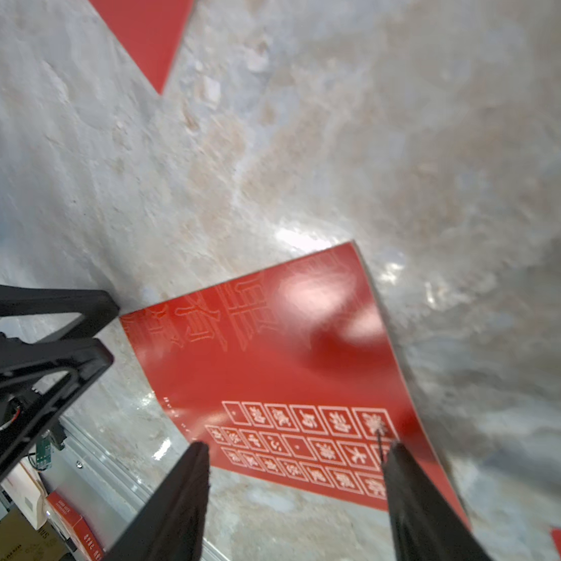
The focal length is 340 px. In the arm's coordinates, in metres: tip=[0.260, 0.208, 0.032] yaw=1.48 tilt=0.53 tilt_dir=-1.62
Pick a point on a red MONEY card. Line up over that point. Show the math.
Red MONEY card: pixel (265, 356)
Spot straight below the gripper: (337, 406)
Error right in the image ~ -0.029 m
Error up in the image ~ 0.006 m
Image right, in the arm's axes = (cos(yaw), sin(yaw)) = (cos(1.48), sin(1.48)) = (0.091, 0.996)
Image up, in the arm's axes = (-sin(yaw), cos(yaw)) = (-0.996, 0.091)
Move = error right * image right + error up * image up = -0.029 * (0.091, 0.996) + 0.006 * (-0.996, 0.091) = (-0.009, -0.028) m
Target = tip + move = (0.260, 0.208) + (-0.009, -0.028) = (0.251, 0.180) m
Distance to move = sqrt((-0.009)**2 + (-0.028)**2) = 0.029 m
Lined up to begin with (within 0.02 m)? 0.029 >= 0.02, so no
